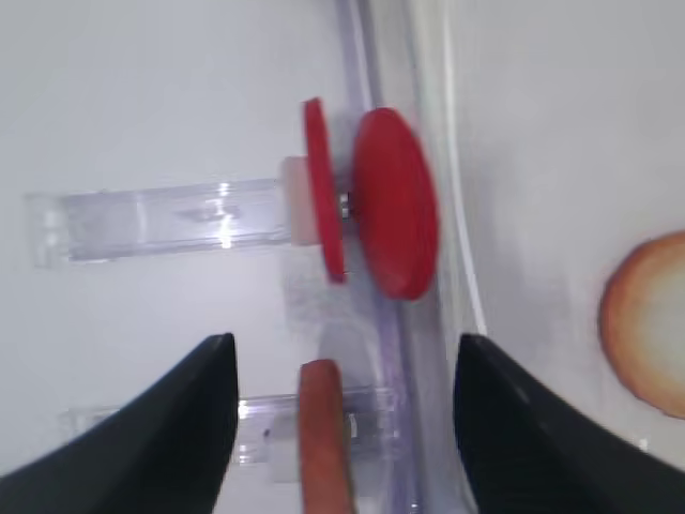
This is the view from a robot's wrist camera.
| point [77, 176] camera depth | 11 inches |
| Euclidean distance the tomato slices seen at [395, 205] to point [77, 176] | 7 inches |
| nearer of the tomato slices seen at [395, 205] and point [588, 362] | the tomato slices seen at [395, 205] |
